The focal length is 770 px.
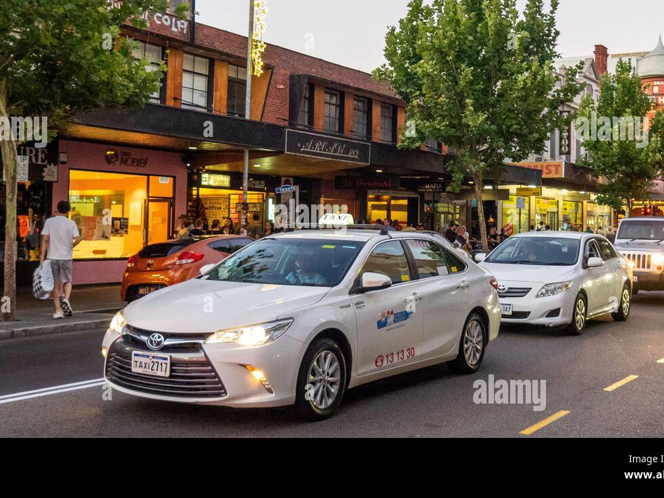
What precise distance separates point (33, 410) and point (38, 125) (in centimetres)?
794

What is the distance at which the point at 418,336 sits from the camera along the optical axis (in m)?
7.44

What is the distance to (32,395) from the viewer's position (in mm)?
6992

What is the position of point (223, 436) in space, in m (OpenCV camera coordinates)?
(-0.80, 1.39, 5.69)

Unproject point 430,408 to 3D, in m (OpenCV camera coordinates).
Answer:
(0.87, 1.41, 6.84)

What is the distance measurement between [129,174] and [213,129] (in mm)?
3547

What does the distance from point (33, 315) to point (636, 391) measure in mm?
9898

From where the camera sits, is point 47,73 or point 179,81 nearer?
point 47,73

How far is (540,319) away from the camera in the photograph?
1143cm

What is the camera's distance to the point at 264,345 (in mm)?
5664

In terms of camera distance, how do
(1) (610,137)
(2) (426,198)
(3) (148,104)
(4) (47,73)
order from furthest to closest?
(1) (610,137) > (2) (426,198) > (3) (148,104) > (4) (47,73)

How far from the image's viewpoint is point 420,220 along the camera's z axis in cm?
3359

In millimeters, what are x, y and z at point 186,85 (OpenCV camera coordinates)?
(-4214, -4741, 22266)

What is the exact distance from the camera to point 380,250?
7356 mm

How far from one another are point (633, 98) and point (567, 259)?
31502 millimetres

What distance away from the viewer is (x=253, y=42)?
21.6 metres

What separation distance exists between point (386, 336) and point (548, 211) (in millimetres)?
40259

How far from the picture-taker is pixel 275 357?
570 centimetres

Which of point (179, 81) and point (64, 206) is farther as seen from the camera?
point (179, 81)

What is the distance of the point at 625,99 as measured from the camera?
1595 inches

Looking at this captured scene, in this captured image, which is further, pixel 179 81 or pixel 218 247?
pixel 179 81

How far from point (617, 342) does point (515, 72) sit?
15733 millimetres
